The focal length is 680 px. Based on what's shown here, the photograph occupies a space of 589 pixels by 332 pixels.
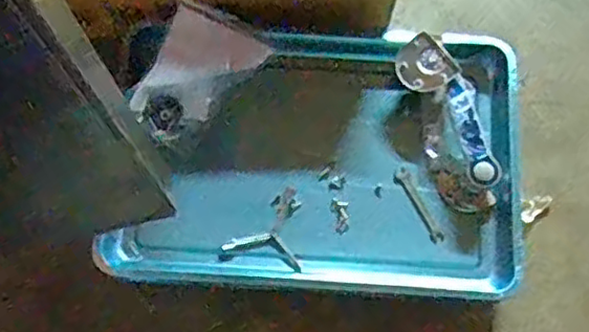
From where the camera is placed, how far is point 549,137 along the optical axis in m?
1.081

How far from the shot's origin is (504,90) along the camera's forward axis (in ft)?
3.229

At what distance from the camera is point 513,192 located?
0.957 m

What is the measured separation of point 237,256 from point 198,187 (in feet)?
0.378

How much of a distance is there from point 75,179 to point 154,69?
19.3 centimetres

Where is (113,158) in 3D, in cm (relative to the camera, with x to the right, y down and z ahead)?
(-25.6, -1.0, 96.5)

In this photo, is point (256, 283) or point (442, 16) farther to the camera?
point (442, 16)

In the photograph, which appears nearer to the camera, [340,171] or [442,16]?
[340,171]

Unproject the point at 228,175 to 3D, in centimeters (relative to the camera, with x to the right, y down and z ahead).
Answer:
(-9.6, 1.4, 99.7)

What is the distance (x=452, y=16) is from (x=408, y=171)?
280 millimetres

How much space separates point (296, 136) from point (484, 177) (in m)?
0.276

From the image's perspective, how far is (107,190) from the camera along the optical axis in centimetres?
96.4

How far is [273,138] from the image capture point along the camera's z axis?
3.311 feet

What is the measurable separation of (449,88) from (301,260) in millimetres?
320

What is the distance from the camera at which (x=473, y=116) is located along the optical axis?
37.59 inches

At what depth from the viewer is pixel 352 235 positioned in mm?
968

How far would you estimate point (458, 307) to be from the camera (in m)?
0.972

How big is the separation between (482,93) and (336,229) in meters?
0.291

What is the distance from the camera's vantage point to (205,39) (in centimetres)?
100.9

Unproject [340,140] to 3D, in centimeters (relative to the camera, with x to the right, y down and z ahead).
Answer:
(6.7, -3.7, 101.0)
